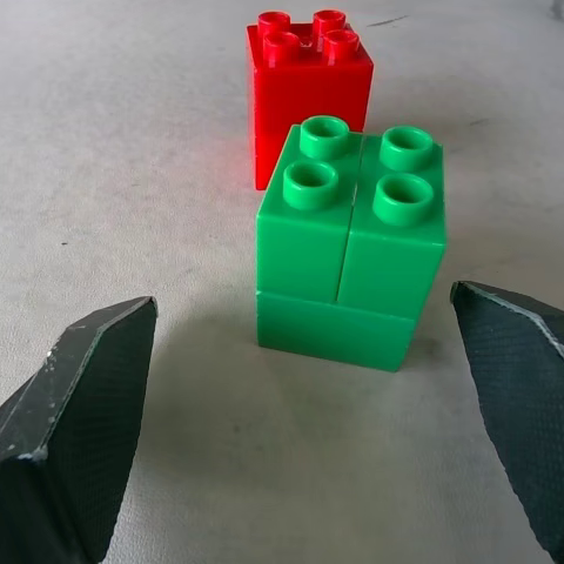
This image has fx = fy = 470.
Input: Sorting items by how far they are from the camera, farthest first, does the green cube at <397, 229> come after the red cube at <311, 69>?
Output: Yes
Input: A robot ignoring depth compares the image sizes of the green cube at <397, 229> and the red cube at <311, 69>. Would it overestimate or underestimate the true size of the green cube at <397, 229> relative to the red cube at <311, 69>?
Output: Overestimate
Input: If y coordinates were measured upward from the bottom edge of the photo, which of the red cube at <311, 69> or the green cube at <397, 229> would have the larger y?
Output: The red cube
